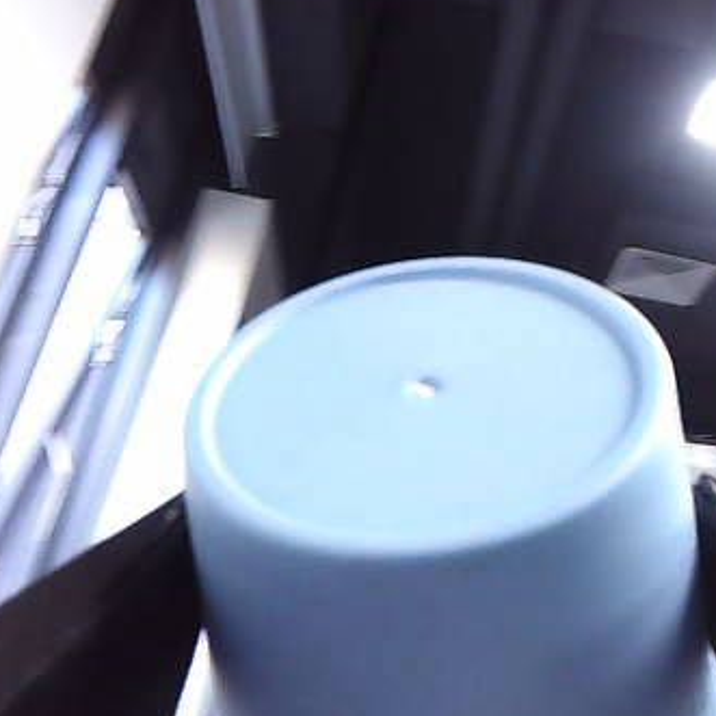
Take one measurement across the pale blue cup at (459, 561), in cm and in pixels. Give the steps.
Actual size ≈ 5.3 cm
Opposite edges: (205, 598), (695, 527)
Size in the image = √((695 − 205)² + (598 − 527)²) = 495 px
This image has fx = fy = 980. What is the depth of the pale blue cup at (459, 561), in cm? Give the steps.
Distance = focal length × actual size / size in the image = 980 × 5.3 / 495 = 10.5 cm
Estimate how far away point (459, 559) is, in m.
0.09
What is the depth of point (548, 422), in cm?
10.0
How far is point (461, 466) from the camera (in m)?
0.10
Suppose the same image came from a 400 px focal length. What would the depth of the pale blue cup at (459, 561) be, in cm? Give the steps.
Distance = focal length × actual size / size in the image = 400 × 5.3 / 495 = 4.3 cm
